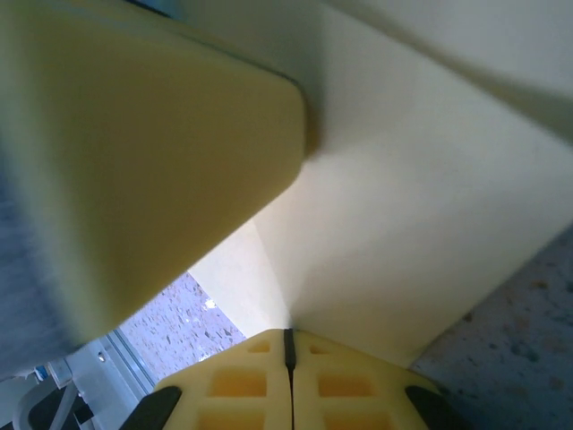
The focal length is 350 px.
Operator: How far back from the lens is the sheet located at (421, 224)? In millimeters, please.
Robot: 56 millimeters.
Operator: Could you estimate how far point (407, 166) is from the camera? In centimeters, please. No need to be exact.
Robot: 5 centimeters.
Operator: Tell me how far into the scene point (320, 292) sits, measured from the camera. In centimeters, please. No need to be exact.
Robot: 8 centimeters.
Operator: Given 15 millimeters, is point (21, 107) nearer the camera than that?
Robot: No.
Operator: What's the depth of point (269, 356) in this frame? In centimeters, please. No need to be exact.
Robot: 7 centimeters.
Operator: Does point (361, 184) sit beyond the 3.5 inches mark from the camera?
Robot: No.
